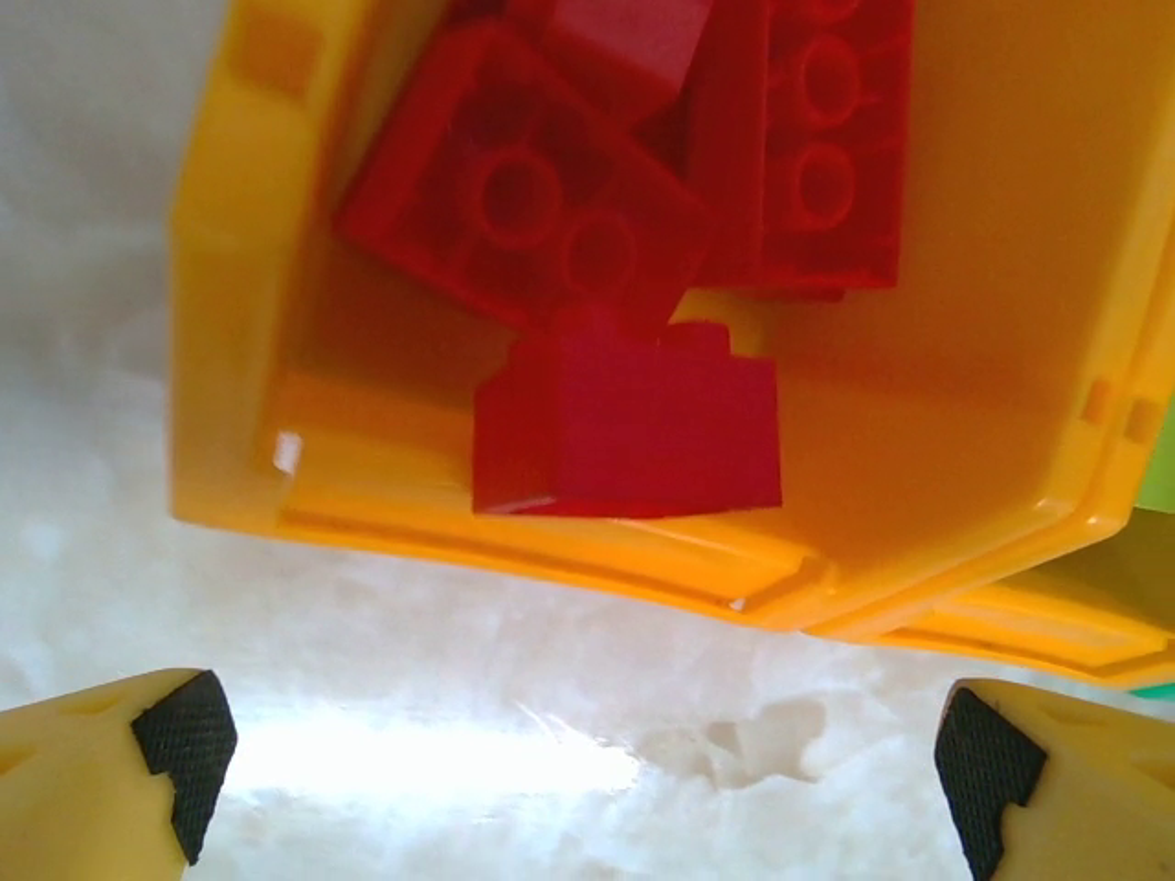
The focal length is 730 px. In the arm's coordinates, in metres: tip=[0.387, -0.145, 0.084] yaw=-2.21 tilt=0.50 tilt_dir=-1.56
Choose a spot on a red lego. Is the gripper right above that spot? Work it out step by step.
Red lego: pixel (500, 188)
Where the gripper would land: (454, 559)
Offset right in the picture: about -0.005 m (measured in the arm's xy plane; from this camera angle, the point appears right of the landing spot)
Offset up in the picture: about 0.067 m
Picture right, in the arm's axes = (cos(yaw), sin(yaw)) = (cos(-2.21), sin(-2.21)) = (-0.597, -0.803)
Picture up, in the arm's axes = (-sin(yaw), cos(yaw)) = (0.803, -0.597)
Move = offset right * picture right + offset up * picture up = -0.005 * (-0.597, -0.803) + 0.067 * (0.803, -0.597) = (0.057, -0.036) m
Goal = tip + move = (0.387, -0.145) + (0.057, -0.036) = (0.444, -0.181) m
Distance to move = sqrt(0.057^2 + (-0.036)^2) = 0.067 m
Lined up (within 0.02 m)? 0.067 >= 0.02, so no
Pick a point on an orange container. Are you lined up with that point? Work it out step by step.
Orange container: pixel (973, 408)
Where the gripper would land: (454, 559)
Offset right in the picture: about 0.070 m
Offset up in the picture: about 0.037 m
Picture right, in the arm's axes = (cos(yaw), sin(yaw)) = (cos(-2.21), sin(-2.21)) = (-0.597, -0.803)
Picture up, in the arm's axes = (-sin(yaw), cos(yaw)) = (0.803, -0.597)
Move = offset right * picture right + offset up * picture up = 0.070 * (-0.597, -0.803) + 0.037 * (0.803, -0.597) = (-0.012, -0.078) m
Goal = tip + move = (0.387, -0.145) + (-0.012, -0.078) = (0.375, -0.223) m
Distance to move = sqrt((-0.012)^2 + (-0.078)^2) = 0.079 m
Lined up (within 0.02 m)? 0.079 >= 0.02, so no
